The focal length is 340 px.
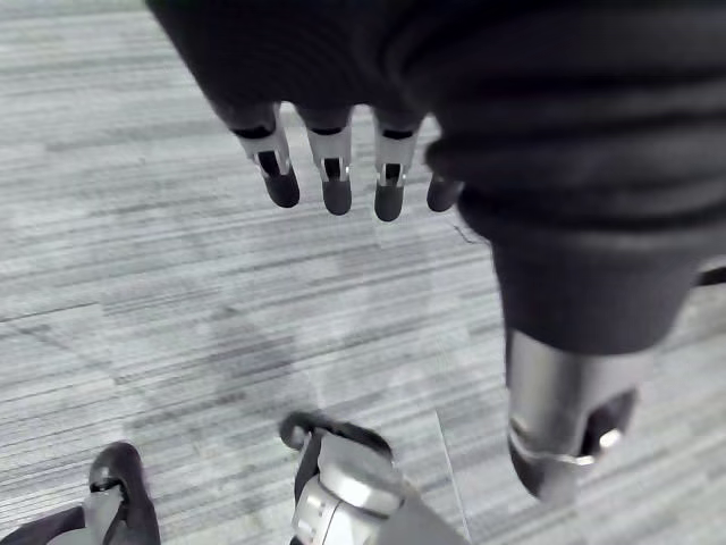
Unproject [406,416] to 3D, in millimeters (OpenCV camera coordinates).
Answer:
(58, 222, 570)

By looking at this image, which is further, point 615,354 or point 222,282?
point 222,282

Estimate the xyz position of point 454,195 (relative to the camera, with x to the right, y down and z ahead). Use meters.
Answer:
(0.045, -0.047, 0.186)

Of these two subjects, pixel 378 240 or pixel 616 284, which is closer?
pixel 616 284

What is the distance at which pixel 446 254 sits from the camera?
2.077ft

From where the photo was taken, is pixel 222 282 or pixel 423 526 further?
pixel 222 282

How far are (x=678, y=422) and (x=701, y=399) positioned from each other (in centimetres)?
7.8

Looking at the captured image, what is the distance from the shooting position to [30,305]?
0.506m

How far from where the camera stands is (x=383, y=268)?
0.604 meters

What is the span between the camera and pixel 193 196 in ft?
1.873

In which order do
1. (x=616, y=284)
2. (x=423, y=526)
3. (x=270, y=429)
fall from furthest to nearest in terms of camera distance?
(x=270, y=429) → (x=423, y=526) → (x=616, y=284)

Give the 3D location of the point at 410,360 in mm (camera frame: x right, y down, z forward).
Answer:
(65, 133, 585)

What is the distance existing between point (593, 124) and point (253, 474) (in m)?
0.601

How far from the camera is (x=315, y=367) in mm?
557

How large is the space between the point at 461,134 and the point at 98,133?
713mm

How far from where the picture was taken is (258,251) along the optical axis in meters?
0.571

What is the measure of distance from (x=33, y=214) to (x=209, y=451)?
1.486 ft

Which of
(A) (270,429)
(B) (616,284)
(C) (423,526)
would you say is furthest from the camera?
(A) (270,429)

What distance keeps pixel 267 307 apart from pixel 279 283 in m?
0.044

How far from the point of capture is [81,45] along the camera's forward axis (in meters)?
0.571

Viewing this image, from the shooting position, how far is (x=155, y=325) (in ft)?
1.742

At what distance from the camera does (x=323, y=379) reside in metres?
0.556

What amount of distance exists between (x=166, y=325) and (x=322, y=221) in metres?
0.297
